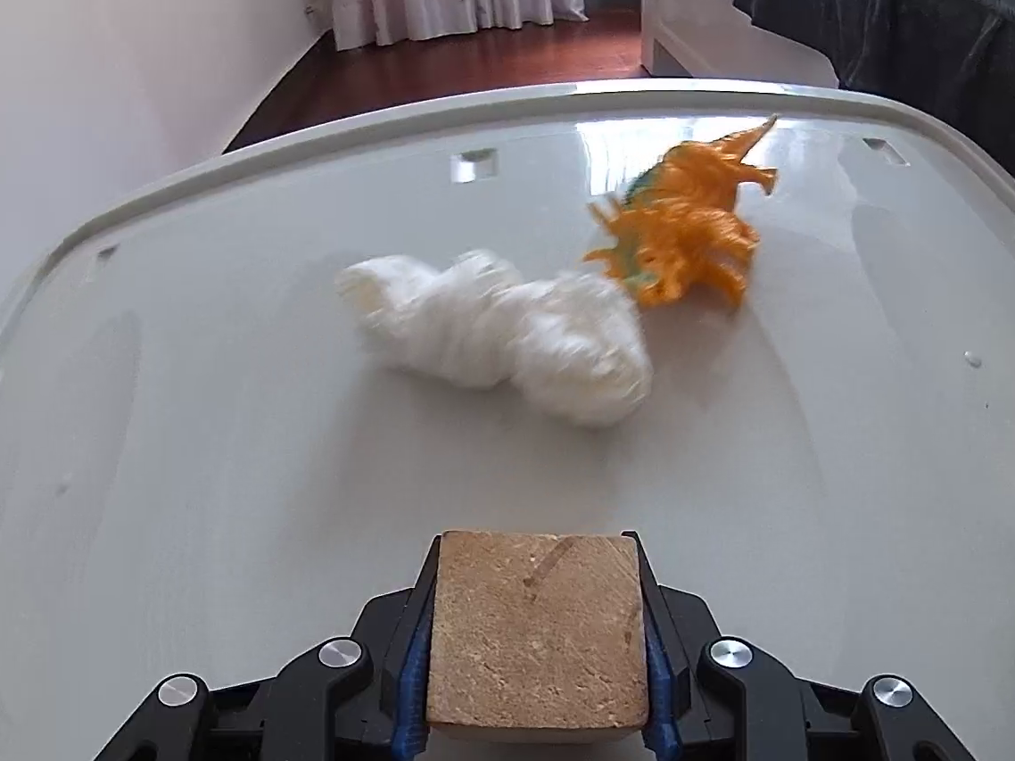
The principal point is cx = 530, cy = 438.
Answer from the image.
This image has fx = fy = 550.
Suppose the camera sits at the origin with axes x right, y down, z forward. Where, in cm, is the white plastic lid? (-11.8, 1.6, 15.2)
Measured from the camera, what are the coordinates of the white tissue along x right, y down, z forward? Please use cm. (-1.9, -2.6, 15.0)
What is the camera-relative position of the orange toy dinosaur, in cm, with the axes x right, y down, z forward? (4.2, -5.9, 15.9)
